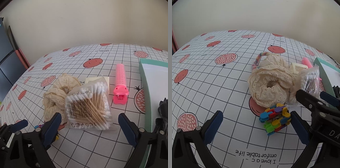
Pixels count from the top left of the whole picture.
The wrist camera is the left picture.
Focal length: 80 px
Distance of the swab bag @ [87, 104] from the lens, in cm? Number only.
10.6
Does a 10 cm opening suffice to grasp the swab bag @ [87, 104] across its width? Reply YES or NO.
YES
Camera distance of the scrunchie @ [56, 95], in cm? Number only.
13.2
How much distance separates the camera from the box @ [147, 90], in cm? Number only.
11.2
